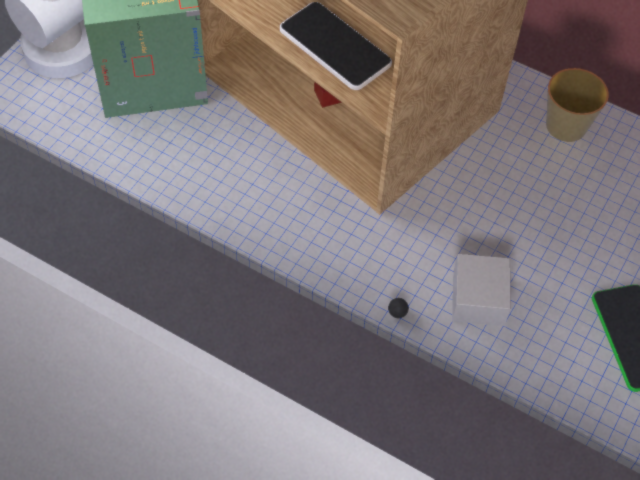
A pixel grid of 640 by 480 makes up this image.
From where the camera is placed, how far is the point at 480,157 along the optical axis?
1.678m

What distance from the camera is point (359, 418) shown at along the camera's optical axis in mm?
2427

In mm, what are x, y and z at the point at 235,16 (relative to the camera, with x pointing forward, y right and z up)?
(1564, -119, 315)

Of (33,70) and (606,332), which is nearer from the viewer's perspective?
(606,332)

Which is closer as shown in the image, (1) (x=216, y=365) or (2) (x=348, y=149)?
(1) (x=216, y=365)

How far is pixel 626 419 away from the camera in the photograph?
1.453 meters

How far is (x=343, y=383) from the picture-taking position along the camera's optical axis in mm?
2471

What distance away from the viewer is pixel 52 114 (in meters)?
1.701

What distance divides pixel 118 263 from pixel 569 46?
3.893 ft

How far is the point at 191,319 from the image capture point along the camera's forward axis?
8.360 ft

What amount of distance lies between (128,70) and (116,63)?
0.078 ft

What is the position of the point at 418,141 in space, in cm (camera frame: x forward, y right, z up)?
(154.9, 13.7, 13.7)

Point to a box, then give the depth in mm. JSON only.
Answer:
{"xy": [481, 290], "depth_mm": 1496}

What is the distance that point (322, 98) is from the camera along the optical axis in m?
1.693

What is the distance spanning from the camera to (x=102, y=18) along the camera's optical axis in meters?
1.533

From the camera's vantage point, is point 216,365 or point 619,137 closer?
point 216,365

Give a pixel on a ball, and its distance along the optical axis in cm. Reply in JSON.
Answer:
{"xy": [398, 308], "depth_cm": 150.4}

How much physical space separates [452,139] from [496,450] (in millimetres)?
978

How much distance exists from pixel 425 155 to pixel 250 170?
0.858 feet
